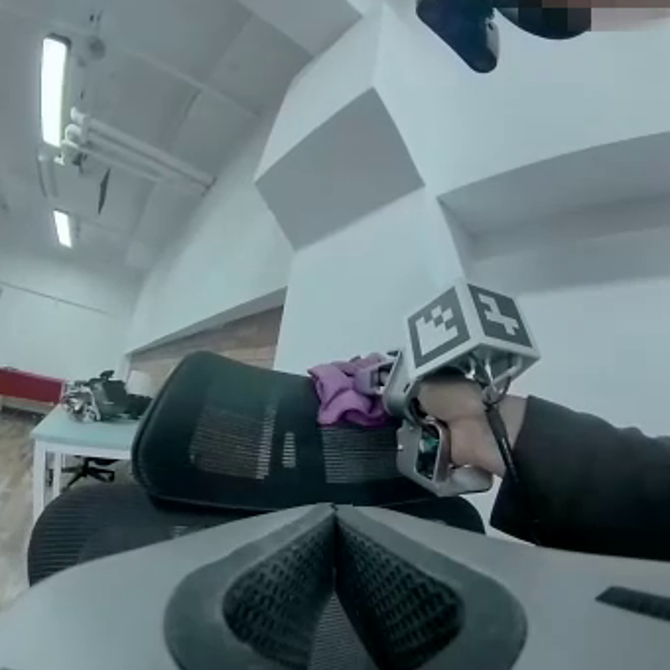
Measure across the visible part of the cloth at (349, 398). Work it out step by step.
Physical size: about 7.6 cm
Endpoints: (348, 362), (350, 423)
Size in pixels = sqrt((350 - 348)^2 + (423 - 362)^2) = 61 px
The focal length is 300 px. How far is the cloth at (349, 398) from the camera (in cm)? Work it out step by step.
Distance from the camera = focal length * physical size / size in pixels = 300 * 7.6 / 61 = 37.4 cm
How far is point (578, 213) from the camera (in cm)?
44.8
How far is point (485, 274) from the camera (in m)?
0.584
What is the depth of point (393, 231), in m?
0.548
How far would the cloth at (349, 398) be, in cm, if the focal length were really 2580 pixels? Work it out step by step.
Distance from the camera = focal length * physical size / size in pixels = 2580 * 7.6 / 61 = 321.4 cm
